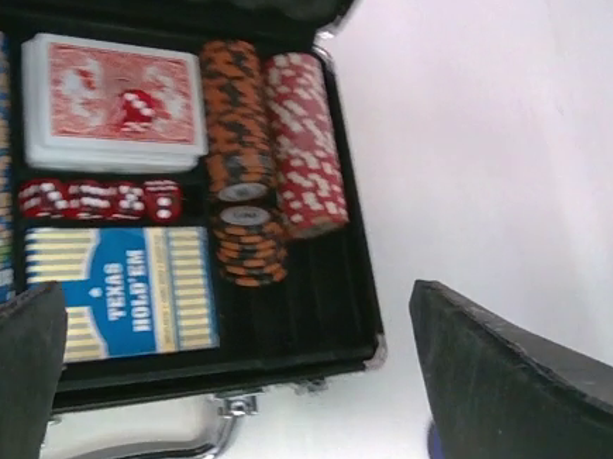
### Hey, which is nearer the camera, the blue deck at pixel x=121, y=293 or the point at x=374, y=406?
The blue deck at pixel x=121, y=293

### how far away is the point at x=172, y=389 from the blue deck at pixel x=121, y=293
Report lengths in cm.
Around 5.2 cm

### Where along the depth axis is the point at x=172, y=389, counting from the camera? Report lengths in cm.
Around 28.4 cm

